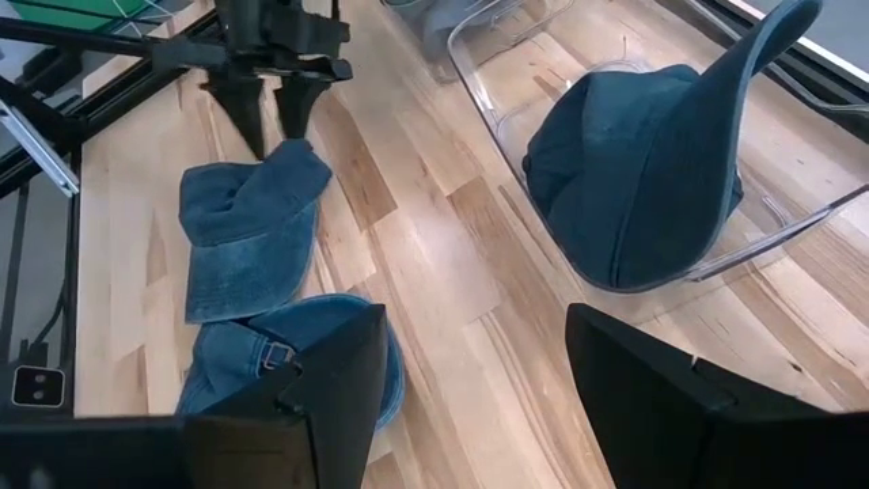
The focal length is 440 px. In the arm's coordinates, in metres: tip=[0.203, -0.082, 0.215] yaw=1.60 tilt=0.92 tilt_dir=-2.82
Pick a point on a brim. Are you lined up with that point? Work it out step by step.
Brim: at (246, 277)
Going straight down, the gripper lands at: (577, 427)
Error right in the picture ≈ -0.269 m
Error up in the picture ≈ 0.132 m
Picture right, in the arm's axes = (cos(yaw), sin(yaw)) = (cos(1.60), sin(1.60)) = (-0.029, 1.000)
Picture up, in the arm's axes = (-sin(yaw), cos(yaw)) = (-1.000, -0.029)
Move = error right * picture right + error up * picture up = -0.269 * (-0.029, 1.000) + 0.132 * (-1.000, -0.029) = (-0.124, -0.273) m
Target = tip + move = (0.203, -0.082) + (-0.124, -0.273) = (0.079, -0.355) m
Distance to move = sqrt((-0.124)^2 + (-0.273)^2) = 0.300 m
Lined up (within 0.02 m)? 0.300 >= 0.02, so no
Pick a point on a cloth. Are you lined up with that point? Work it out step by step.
Cloth: at (242, 347)
Going straight down, the gripper lands at: (577, 427)
Error right in the picture ≈ -0.260 m
Error up in the picture ≈ 0.069 m
Picture right, in the arm's axes = (cos(yaw), sin(yaw)) = (cos(1.60), sin(1.60)) = (-0.029, 1.000)
Picture up, in the arm's axes = (-sin(yaw), cos(yaw)) = (-1.000, -0.029)
Move = error right * picture right + error up * picture up = -0.260 * (-0.029, 1.000) + 0.069 * (-1.000, -0.029) = (-0.061, -0.262) m
Target = tip + move = (0.203, -0.082) + (-0.061, -0.262) = (0.142, -0.344) m
Distance to move = sqrt((-0.061)^2 + (-0.262)^2) = 0.269 m
Lined up (within 0.02 m)? 0.269 >= 0.02, so no
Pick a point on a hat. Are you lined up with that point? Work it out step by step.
Hat: at (249, 203)
Going straight down, the gripper lands at: (577, 427)
Error right in the picture ≈ -0.264 m
Error up in the picture ≈ 0.199 m
Picture right, in the arm's axes = (cos(yaw), sin(yaw)) = (cos(1.60), sin(1.60)) = (-0.029, 1.000)
Picture up, in the arm's axes = (-sin(yaw), cos(yaw)) = (-1.000, -0.029)
Move = error right * picture right + error up * picture up = -0.264 * (-0.029, 1.000) + 0.199 * (-1.000, -0.029) = (-0.191, -0.270) m
Target = tip + move = (0.203, -0.082) + (-0.191, -0.270) = (0.012, -0.352) m
Distance to move = sqrt((-0.191)^2 + (-0.270)^2) = 0.331 m
Lined up (within 0.02 m)? 0.331 >= 0.02, so no
